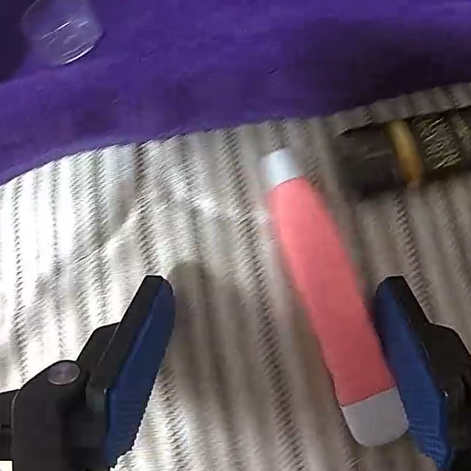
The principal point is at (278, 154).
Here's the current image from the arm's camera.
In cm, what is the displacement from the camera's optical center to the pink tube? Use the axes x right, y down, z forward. (1.0, 2.0, 11.6)
